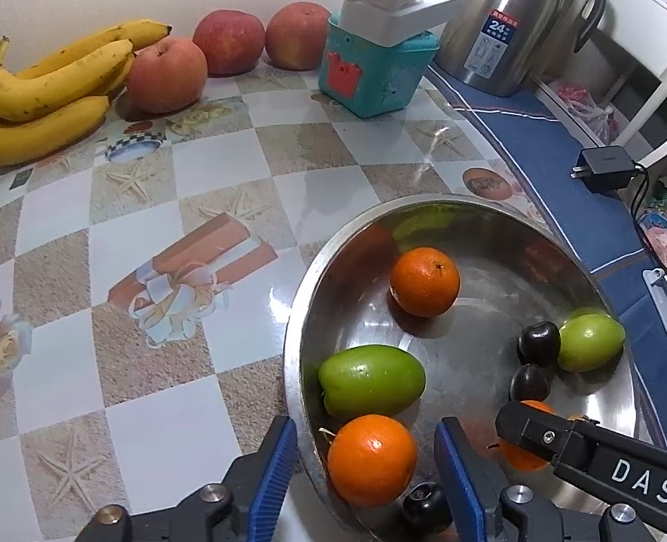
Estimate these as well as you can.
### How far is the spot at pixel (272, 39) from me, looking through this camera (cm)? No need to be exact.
Approximately 31 centimetres

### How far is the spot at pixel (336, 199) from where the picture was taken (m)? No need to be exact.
Approximately 0.25 metres

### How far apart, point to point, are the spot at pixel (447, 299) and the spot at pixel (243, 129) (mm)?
Approximately 206 millimetres

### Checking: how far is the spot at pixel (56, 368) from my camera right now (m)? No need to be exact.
Approximately 0.16 metres

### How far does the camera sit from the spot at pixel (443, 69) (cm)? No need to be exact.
Approximately 42 centimetres

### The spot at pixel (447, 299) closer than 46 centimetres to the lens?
Yes

